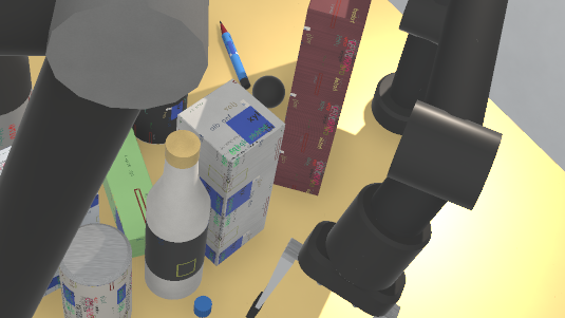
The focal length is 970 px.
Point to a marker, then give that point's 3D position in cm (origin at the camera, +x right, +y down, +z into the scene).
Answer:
(234, 58), at (-5.9, -12.4, 121.2)

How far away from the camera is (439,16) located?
1040 millimetres

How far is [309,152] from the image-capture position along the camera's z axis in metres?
1.059

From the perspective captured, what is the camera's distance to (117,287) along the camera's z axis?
2.987 feet

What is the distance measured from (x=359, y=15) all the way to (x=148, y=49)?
18.51 inches

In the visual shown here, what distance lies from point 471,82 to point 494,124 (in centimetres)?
52.2

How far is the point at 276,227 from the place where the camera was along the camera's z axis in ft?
3.569

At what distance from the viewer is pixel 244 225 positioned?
1.031 m

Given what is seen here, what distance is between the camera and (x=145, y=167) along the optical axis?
106.6 centimetres

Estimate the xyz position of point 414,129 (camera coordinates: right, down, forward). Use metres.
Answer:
(0.093, -0.021, 0.680)

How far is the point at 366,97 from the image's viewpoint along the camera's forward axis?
1.217m

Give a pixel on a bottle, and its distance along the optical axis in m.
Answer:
(176, 221), 0.905 m

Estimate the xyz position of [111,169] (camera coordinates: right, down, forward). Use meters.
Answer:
(-0.183, 0.011, 1.059)

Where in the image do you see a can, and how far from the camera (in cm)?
(97, 282), 88.9 cm

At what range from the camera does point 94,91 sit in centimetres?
47.5
